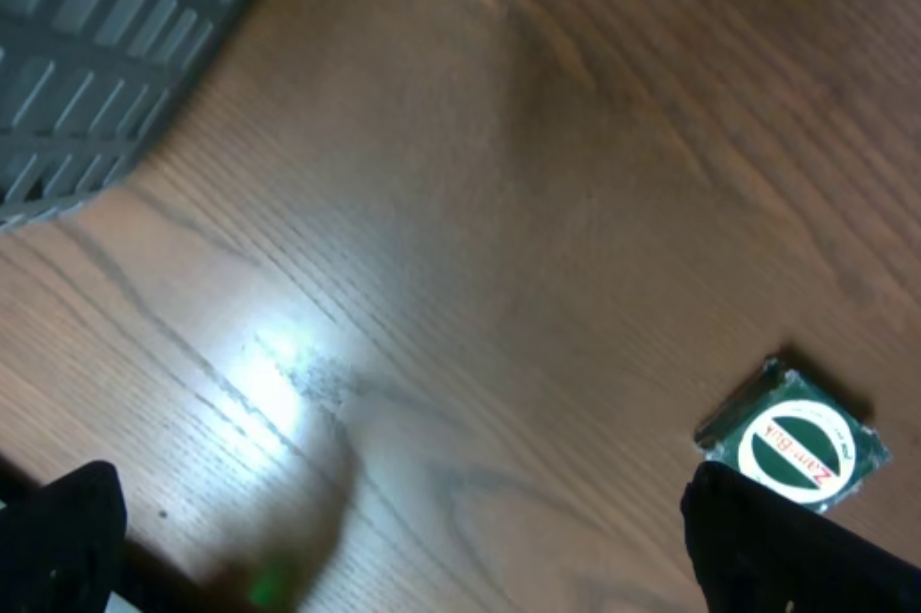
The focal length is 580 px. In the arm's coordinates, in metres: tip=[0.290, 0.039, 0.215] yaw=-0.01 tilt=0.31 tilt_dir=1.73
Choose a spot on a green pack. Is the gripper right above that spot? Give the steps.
Green pack: pixel (784, 435)
Where the gripper would land: (418, 292)
Offset right in the picture: about 0.188 m
Offset up in the picture: about -0.065 m
Picture right, in the arm's axes = (cos(yaw), sin(yaw)) = (cos(-0.01), sin(-0.01)) = (1.000, -0.010)
Picture up, in the arm's axes = (-sin(yaw), cos(yaw)) = (0.010, 1.000)
Move = offset right * picture right + offset up * picture up = 0.188 * (1.000, -0.010) + (-0.065) * (0.010, 1.000) = (0.187, -0.067) m
New position = tip + move = (0.290, 0.039) + (0.187, -0.067) = (0.477, -0.028) m
Distance to move = sqrt(0.187^2 + (-0.067)^2) = 0.199 m
Lined up (within 0.02 m)? 0.199 >= 0.02, so no
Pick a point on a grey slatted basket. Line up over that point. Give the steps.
Grey slatted basket: pixel (9, 75)
Where the gripper would land: (418, 292)
Offset right in the picture: about -0.117 m
Offset up in the picture: about 0.083 m
Picture right, in the arm's axes = (cos(yaw), sin(yaw)) = (cos(-0.01), sin(-0.01)) = (1.000, -0.010)
Picture up, in the arm's axes = (-sin(yaw), cos(yaw)) = (0.010, 1.000)
Move = offset right * picture right + offset up * picture up = -0.117 * (1.000, -0.010) + 0.083 * (0.010, 1.000) = (-0.116, 0.084) m
New position = tip + move = (0.290, 0.039) + (-0.116, 0.084) = (0.174, 0.123) m
Distance to move = sqrt((-0.116)^2 + 0.084^2) = 0.143 m
Already lined up (within 0.02 m)? 0.143 >= 0.02, so no
